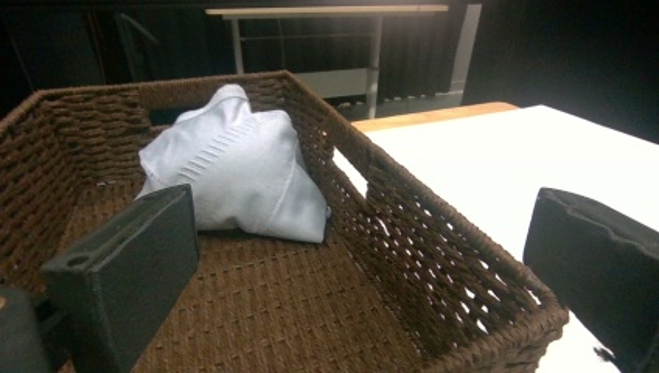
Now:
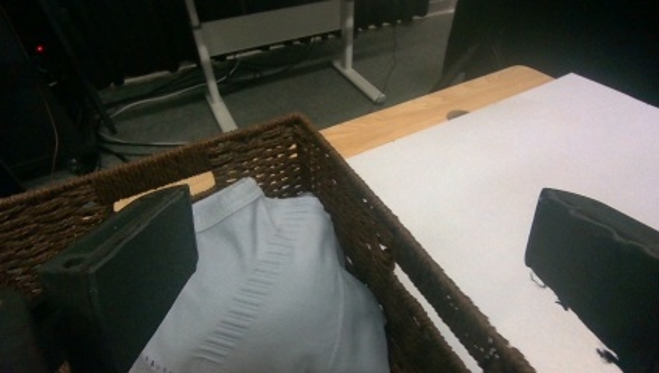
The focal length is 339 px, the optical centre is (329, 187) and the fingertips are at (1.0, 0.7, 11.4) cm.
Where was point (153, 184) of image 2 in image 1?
[177, 101]
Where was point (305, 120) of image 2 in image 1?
[292, 76]
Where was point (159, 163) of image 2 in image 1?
[184, 86]
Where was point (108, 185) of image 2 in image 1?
[148, 93]
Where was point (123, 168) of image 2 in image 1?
[160, 83]
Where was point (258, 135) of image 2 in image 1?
[256, 83]
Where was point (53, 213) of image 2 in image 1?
[109, 105]
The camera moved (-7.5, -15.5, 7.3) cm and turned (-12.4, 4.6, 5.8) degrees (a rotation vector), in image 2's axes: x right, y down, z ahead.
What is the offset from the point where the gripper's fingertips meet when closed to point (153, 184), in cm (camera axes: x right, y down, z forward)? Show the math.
Match in image 1: (177, 101)
Lens distortion: small
Corrected for the turn = (177, 101) rotated by (12.4, -4.6, -5.8) degrees = (116, 31)
Parallax in y = 31 - 184 = -153 px
Pixels from centre = 31 - 187 = -156 px
Depth = (focal length * move down - pixels from centre * move ahead) / parallax = (339 * (-15.5) - (-156) * 7.3) / (-153) = (-5254.5 - (-1138.8)) / (-153) = -4115.7 / (-153) = 26.9 cm
Right of the camera = (x - centre x) * depth / focal length = (153 - 329) * 26.9 / 339 = -14.0 cm
Down from the camera = (y - centre y) * depth / focal length = (184 - 187) * 26.9 / 339 = -0.2 cm
Offset = (right, down, depth) - fingertips = (-14.0, -0.2, 26.9) - (1.0, 0.7, 11.4) = (-15.0, -0.9, 15.5) cm
Between the fingers? no
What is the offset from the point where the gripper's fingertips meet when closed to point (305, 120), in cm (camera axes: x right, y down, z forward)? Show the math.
Match in image 1: (292, 76)
Lens distortion: small
Corrected for the turn = (292, 76) rotated by (12.4, -4.6, -5.8) degrees = (242, -9)
Parallax in y = -9 - 120 = -129 px
Pixels from centre = -9 - 187 = -196 px
Depth = (focal length * move down - pixels from centre * move ahead) / parallax = (339 * (-15.5) - (-196) * 7.3) / (-129) = (-5254.5 - (-1430.8)) / (-129) = -3823.7 / (-129) = 29.6 cm
Right of the camera = (x - centre x) * depth / focal length = (305 - 329) * 29.6 / 339 = -2.1 cm
Down from the camera = (y - centre y) * depth / focal length = (120 - 187) * 29.6 / 339 = -5.9 cm
Offset = (right, down, depth) - fingertips = (-2.1, -5.9, 29.6) - (1.0, 0.7, 11.4) = (-3.1, -6.6, 18.2) cm
Between the fingers? no
